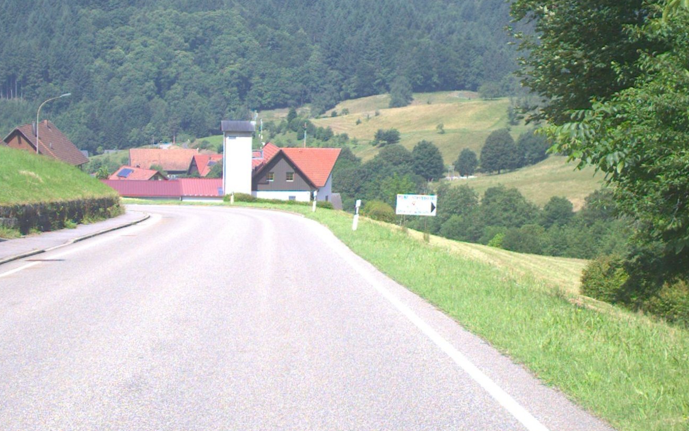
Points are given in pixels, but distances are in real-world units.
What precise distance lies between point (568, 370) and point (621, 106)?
905 cm

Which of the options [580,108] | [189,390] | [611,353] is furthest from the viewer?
[580,108]

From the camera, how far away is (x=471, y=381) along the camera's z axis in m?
14.0

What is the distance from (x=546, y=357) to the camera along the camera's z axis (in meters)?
15.5

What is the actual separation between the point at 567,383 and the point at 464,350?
2803mm

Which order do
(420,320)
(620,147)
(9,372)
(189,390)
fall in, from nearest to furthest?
1. (189,390)
2. (9,372)
3. (420,320)
4. (620,147)

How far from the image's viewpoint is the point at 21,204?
47369mm

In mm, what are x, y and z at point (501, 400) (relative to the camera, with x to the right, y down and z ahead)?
(1108, 1299, 12814)

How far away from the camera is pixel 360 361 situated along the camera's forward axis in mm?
15440

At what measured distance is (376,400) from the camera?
12665 mm

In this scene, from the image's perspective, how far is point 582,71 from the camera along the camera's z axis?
24.5 metres

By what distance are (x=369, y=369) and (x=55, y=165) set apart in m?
51.3

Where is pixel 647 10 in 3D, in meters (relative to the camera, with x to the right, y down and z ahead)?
(4.13, -2.77, 24.77)

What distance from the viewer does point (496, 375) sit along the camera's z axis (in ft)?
47.6

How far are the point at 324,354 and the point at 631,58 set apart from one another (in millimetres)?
9492

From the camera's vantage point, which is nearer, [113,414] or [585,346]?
[113,414]

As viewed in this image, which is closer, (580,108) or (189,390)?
(189,390)

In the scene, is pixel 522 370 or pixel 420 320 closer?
pixel 522 370

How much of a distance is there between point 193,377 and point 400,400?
78.5 inches

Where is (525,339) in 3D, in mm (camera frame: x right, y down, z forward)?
(1708, 1165, 17125)

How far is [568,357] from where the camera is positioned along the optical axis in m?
15.1

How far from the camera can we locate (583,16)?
23.7m

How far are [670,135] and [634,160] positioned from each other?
884 millimetres
